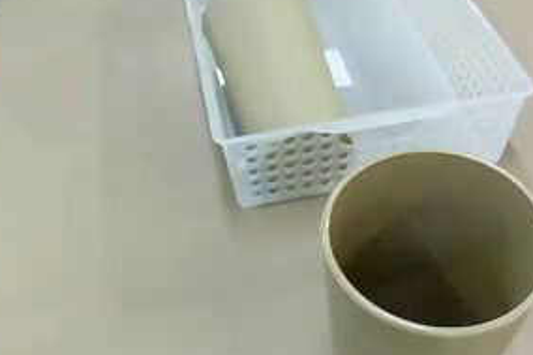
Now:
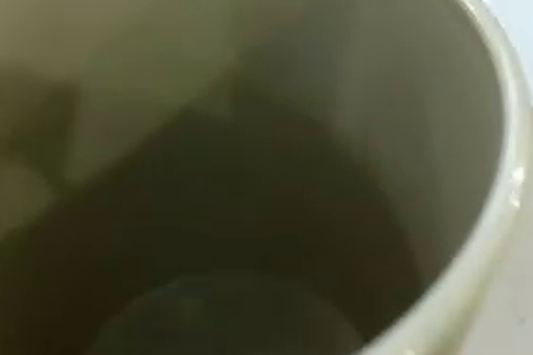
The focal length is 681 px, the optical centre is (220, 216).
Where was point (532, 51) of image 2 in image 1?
[493, 134]
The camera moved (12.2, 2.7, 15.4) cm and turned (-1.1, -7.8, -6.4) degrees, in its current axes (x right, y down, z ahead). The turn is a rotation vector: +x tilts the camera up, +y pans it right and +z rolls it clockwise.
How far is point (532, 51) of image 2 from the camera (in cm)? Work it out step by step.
Same point in image 1: (493, 134)
Lens distortion: too large to triangulate
Depth ≈ 24.5 cm
